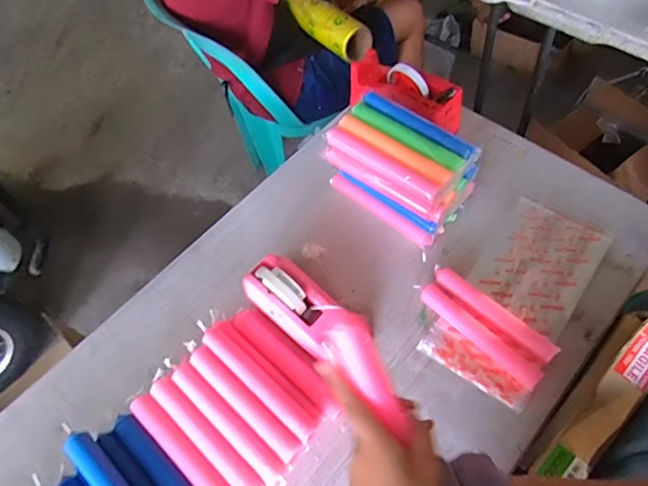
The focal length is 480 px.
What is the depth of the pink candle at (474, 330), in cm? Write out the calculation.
Opposite edges: (423, 287), (537, 382)
Actual size ≈ 20.7 cm
Size in pixels = √((537 − 423)² + (382 − 287)²) = 148 px
Depth = focal length × actual size ÷ size in pixels = 480 × 20.7 ÷ 148 = 67.1 cm
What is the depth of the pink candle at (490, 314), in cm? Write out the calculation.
Opposite edges: (437, 270), (554, 357)
Actual size ≈ 20.7 cm
Size in pixels = √((554 − 437)² + (357 − 270)²) = 146 px
Depth = focal length × actual size ÷ size in pixels = 480 × 20.7 ÷ 146 = 68.1 cm
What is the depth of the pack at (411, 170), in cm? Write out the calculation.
Opposite edges: (328, 130), (456, 218)
Actual size ≈ 24.1 cm
Size in pixels = √((456 − 328)² + (218 − 130)²) = 155 px
Depth = focal length × actual size ÷ size in pixels = 480 × 24.1 ÷ 155 = 74.6 cm
